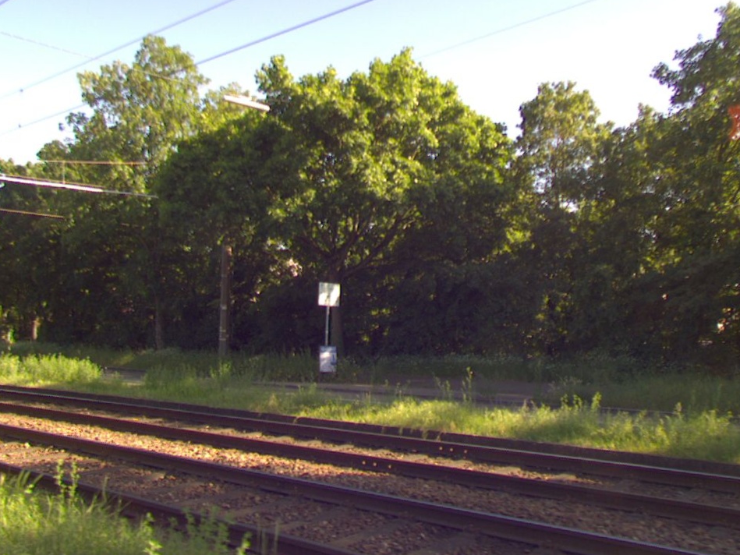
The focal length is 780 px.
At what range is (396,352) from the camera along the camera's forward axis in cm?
3199

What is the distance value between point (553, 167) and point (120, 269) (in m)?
24.4

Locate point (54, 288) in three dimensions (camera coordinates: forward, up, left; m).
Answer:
(44.72, -0.65, 18.25)

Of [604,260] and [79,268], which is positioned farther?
[79,268]

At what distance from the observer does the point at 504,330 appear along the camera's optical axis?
90.5ft

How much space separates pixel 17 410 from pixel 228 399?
152 inches

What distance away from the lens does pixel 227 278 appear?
118 ft

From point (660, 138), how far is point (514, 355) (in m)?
8.45

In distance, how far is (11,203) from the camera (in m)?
42.1

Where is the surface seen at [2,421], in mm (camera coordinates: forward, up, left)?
(13259, -2414, 6352)

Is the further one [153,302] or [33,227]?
[153,302]

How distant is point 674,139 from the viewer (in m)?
24.3

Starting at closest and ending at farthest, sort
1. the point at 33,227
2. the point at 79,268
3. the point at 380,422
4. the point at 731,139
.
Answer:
1. the point at 380,422
2. the point at 731,139
3. the point at 33,227
4. the point at 79,268

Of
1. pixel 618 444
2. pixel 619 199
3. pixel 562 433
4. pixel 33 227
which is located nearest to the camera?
pixel 618 444

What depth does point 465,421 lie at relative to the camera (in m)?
11.1

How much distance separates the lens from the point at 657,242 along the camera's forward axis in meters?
26.8

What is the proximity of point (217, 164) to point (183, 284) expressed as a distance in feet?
49.0

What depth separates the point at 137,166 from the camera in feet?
124

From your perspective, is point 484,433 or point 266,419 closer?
point 484,433

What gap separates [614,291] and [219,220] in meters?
16.1

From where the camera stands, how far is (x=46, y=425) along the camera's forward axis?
12423 mm

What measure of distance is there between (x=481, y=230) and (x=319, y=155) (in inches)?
317

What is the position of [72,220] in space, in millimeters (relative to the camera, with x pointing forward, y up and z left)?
(39972, 2823, 15305)
